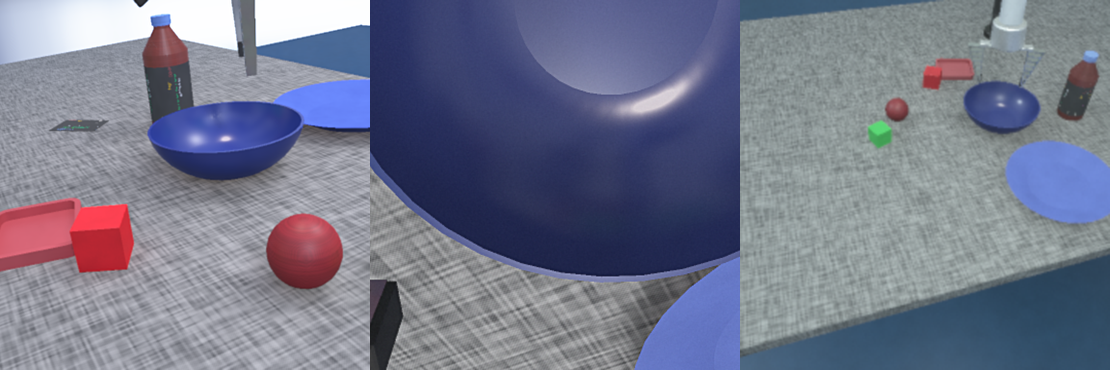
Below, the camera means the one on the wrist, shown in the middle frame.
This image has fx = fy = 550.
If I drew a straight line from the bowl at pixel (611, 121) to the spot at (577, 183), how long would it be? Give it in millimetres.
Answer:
29 millimetres
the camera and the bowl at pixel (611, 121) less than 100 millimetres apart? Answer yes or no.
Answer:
no
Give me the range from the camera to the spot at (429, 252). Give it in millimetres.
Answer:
272 millimetres
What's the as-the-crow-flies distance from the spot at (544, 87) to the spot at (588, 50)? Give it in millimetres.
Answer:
23 millimetres
